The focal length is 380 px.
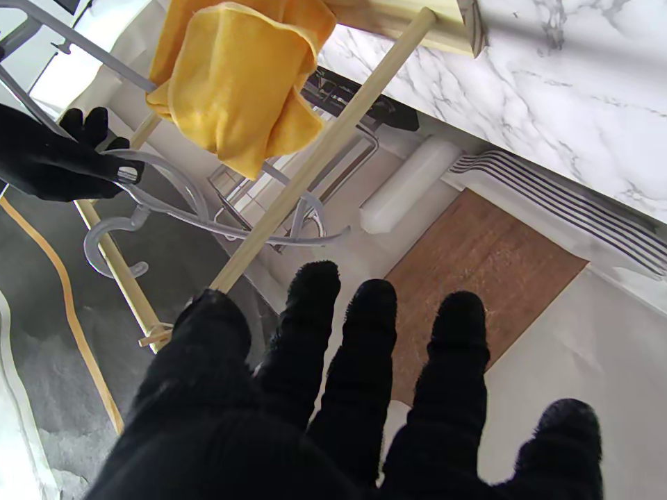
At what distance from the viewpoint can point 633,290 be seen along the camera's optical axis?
370 millimetres

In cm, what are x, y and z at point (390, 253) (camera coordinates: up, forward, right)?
(-0.5, 49.2, 7.4)

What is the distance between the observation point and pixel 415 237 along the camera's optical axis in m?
0.486

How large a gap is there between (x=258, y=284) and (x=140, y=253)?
308 mm

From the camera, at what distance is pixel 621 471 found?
1.077 ft

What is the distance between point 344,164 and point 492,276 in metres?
0.277

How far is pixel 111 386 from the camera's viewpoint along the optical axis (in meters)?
0.625

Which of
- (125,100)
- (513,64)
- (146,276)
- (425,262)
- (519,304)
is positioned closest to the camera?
(513,64)

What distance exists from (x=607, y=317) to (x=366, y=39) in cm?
39.5

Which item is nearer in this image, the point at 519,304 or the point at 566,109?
the point at 566,109

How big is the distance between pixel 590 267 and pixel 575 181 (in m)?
0.089

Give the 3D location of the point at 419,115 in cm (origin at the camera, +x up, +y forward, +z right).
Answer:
(19.4, 56.2, 12.5)

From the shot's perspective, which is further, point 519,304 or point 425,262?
point 425,262

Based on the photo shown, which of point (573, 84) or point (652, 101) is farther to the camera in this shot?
point (573, 84)

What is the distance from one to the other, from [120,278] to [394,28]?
0.352 metres

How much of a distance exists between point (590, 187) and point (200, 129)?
38.7 cm

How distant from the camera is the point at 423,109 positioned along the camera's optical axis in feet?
1.664

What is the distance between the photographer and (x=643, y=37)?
21.8cm

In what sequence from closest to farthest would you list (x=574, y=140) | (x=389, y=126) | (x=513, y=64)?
(x=513, y=64), (x=574, y=140), (x=389, y=126)

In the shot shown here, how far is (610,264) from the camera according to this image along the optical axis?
0.383 metres

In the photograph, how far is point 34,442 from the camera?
0.668m

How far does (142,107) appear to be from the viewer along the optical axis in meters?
0.816

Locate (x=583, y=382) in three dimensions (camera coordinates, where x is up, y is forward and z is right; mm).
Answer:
(-128, 364, 242)
